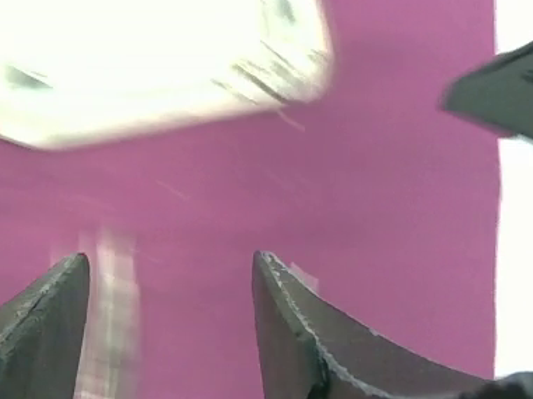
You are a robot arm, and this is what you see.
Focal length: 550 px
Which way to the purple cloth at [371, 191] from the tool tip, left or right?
right
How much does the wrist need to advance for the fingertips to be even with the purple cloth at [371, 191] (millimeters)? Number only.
184
